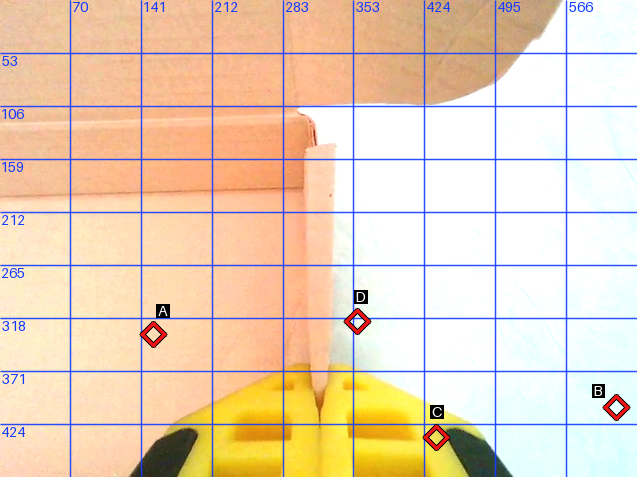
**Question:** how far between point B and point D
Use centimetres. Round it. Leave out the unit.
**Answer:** 10

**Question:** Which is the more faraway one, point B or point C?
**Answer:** point B

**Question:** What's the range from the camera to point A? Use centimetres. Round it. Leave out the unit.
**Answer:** 14

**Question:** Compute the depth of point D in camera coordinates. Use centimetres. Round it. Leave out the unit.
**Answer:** 14

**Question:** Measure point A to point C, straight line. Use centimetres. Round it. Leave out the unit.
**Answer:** 11

